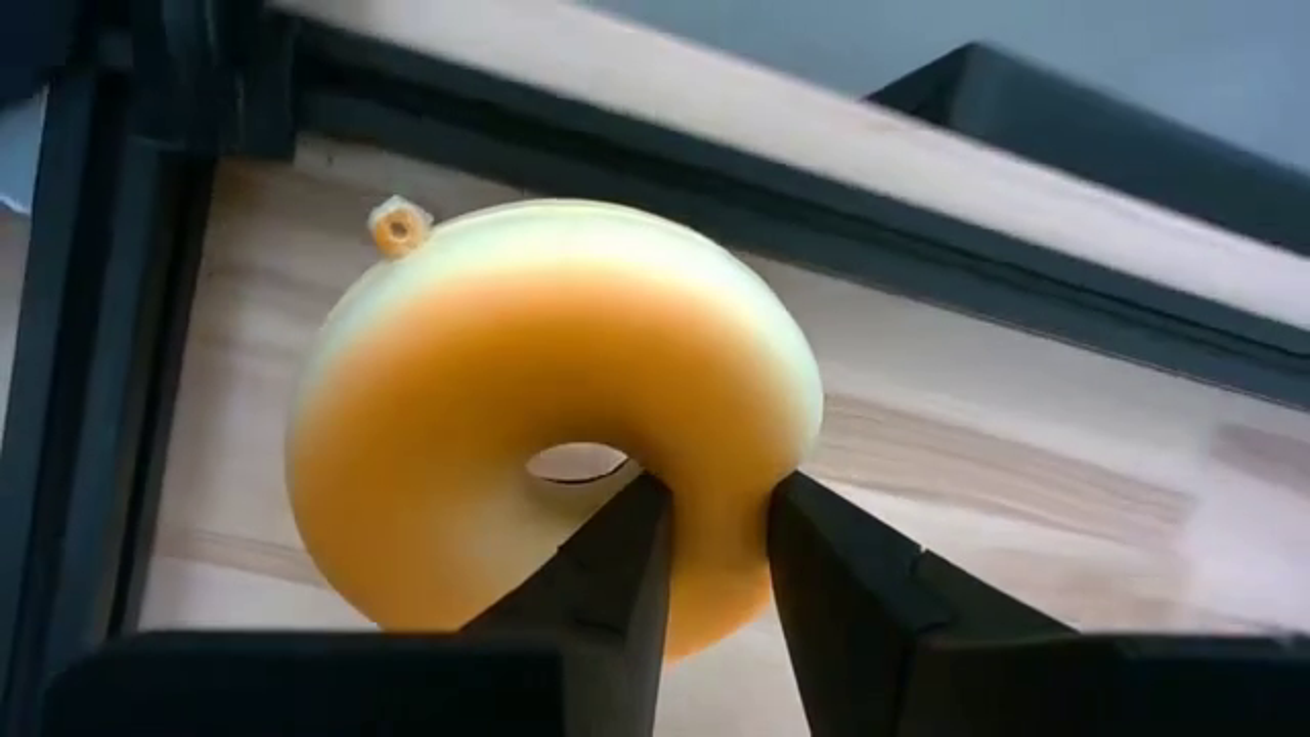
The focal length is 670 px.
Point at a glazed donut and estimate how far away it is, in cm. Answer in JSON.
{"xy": [553, 418], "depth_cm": 9.5}
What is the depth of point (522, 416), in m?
0.094
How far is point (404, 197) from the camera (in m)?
0.148
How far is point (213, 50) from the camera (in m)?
0.115
